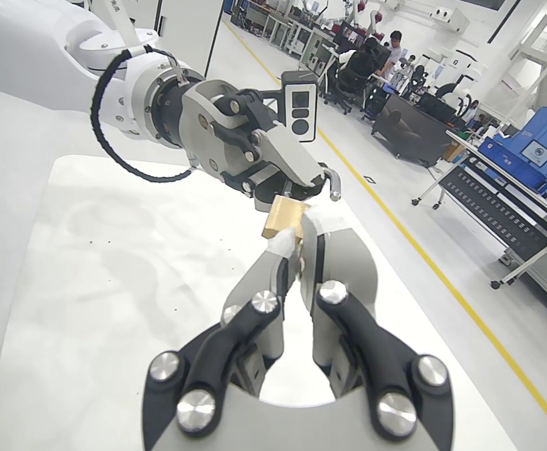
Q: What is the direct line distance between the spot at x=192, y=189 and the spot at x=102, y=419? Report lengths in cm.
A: Around 36.1 centimeters
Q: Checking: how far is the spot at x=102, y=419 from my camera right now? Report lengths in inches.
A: Around 9.1 inches
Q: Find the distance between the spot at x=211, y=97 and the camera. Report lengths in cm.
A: Around 19.9 centimeters
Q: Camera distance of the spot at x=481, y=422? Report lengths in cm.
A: Around 35.7 centimeters
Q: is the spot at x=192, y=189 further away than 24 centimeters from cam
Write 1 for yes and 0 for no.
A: 1
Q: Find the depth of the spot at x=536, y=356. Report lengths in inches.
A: Around 63.2 inches
